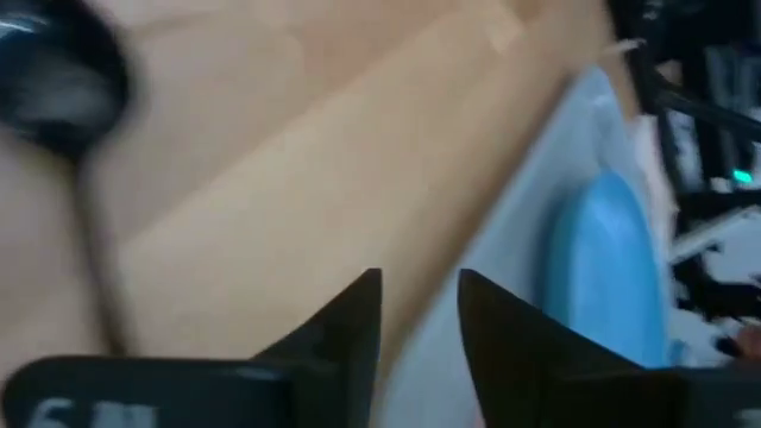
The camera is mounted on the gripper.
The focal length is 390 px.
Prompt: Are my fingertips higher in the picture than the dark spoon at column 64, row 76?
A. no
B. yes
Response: A. no

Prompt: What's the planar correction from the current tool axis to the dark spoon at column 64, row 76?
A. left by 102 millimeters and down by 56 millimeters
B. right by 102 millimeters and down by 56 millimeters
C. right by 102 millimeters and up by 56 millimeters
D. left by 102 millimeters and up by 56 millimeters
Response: D. left by 102 millimeters and up by 56 millimeters

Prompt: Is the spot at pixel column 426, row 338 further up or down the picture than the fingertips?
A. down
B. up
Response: A. down

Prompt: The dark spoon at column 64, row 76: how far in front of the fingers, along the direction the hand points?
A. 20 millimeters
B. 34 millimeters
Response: A. 20 millimeters

